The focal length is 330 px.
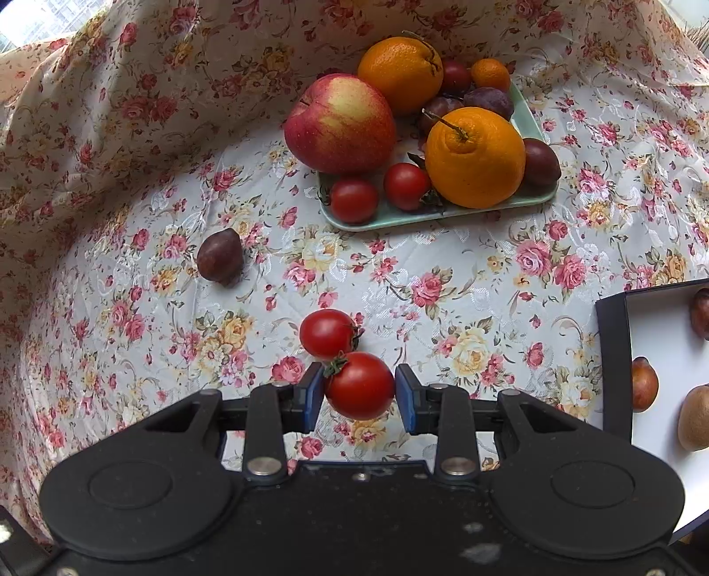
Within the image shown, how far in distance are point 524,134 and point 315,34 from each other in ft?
0.618

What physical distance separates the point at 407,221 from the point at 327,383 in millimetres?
135

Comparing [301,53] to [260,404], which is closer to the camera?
[260,404]

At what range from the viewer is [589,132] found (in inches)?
8.82

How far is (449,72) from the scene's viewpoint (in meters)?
0.225

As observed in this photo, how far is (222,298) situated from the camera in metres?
0.244

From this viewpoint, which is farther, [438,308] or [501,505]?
[438,308]

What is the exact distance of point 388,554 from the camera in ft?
0.120

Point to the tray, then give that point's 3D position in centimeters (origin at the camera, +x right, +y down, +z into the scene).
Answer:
[443, 215], at (5.5, -5.2, 21.9)

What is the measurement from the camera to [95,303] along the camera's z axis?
10.67 inches

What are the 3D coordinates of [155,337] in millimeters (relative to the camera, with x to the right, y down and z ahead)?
(-183, 42, 247)

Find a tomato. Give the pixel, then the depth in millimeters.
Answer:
(360, 386), 124 millimeters

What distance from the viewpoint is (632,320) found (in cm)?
18.3

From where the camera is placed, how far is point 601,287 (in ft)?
0.647

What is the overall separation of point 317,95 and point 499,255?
0.535ft

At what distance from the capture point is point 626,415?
5.73 inches

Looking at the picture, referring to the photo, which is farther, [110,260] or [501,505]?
[110,260]

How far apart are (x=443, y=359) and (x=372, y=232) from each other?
0.102 metres

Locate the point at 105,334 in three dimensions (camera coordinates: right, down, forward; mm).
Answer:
(-263, 45, 259)
